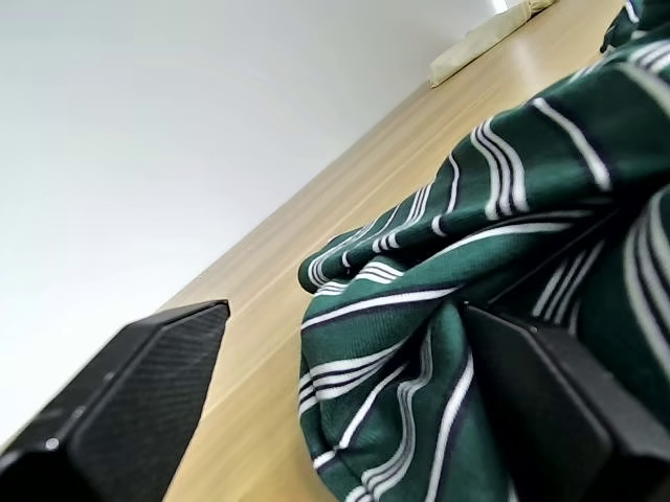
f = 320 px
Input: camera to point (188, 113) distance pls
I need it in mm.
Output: 519 mm
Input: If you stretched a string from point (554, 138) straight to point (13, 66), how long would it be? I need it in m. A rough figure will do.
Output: 0.65 m
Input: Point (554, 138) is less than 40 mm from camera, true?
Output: no
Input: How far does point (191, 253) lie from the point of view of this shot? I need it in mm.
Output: 565 mm
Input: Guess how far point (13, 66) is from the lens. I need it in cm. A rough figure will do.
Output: 41 cm
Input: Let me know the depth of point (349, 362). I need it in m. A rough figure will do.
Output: 0.09 m
